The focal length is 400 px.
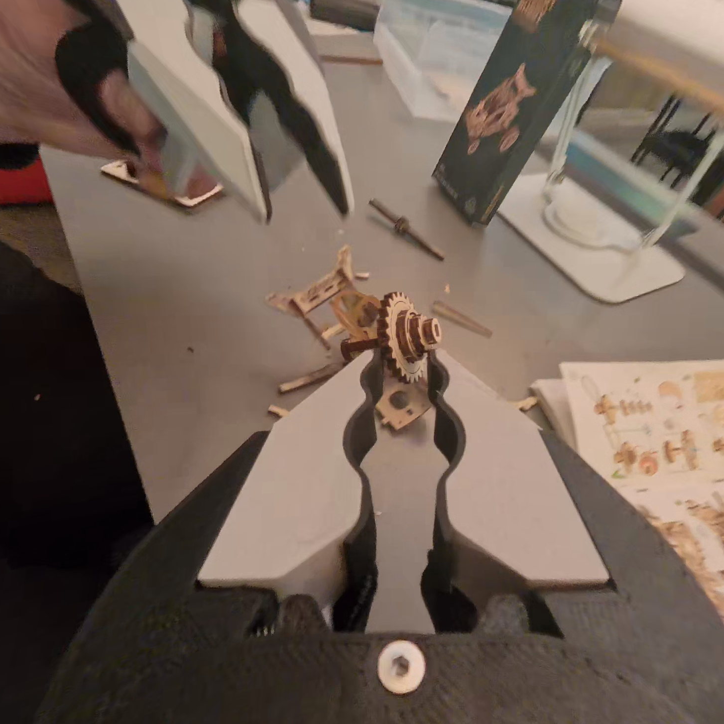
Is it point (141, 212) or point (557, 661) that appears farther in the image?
point (141, 212)

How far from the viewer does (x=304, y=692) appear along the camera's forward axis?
4.5 centimetres

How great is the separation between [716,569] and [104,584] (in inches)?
13.72

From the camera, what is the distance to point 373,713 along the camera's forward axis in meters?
0.043

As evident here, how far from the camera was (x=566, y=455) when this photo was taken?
8.2 centimetres

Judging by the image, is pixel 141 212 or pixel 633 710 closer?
pixel 633 710

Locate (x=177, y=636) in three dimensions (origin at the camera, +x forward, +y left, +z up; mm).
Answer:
(56, 25, -39)

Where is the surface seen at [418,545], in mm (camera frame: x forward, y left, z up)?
(201, -32, -98)

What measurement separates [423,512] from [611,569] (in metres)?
0.163

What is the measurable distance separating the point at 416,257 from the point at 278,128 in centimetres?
19.1

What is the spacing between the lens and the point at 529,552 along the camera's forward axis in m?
0.062

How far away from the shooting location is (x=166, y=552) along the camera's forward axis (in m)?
0.069

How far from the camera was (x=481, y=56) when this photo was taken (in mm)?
545

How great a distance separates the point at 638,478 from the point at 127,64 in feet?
1.068

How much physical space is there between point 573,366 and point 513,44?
30.2 centimetres

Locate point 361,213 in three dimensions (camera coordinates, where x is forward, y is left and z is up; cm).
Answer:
(40.2, -0.6, 14.1)

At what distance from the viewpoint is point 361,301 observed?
0.576 ft

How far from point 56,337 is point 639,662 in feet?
1.176

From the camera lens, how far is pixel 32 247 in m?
1.323

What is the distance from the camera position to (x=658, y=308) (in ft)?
1.233
